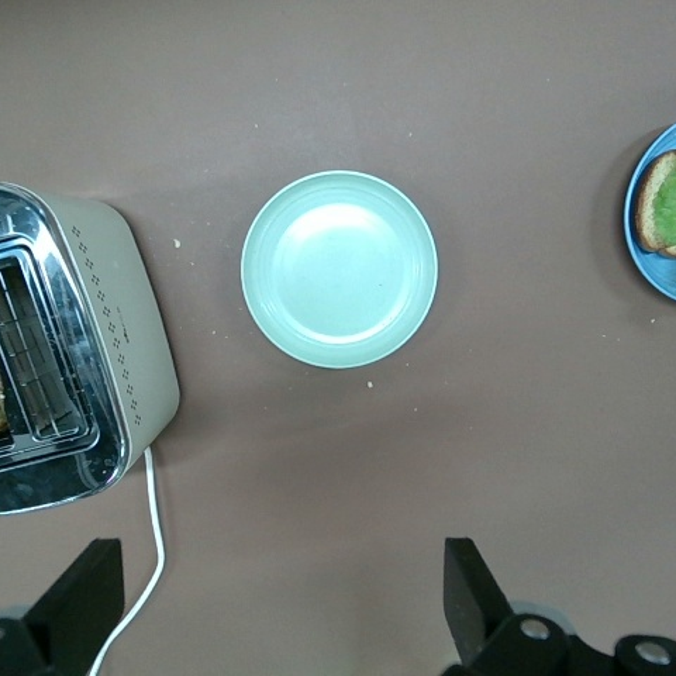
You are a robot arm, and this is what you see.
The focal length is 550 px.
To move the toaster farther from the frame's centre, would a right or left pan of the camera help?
Right
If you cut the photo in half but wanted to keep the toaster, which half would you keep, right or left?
Left
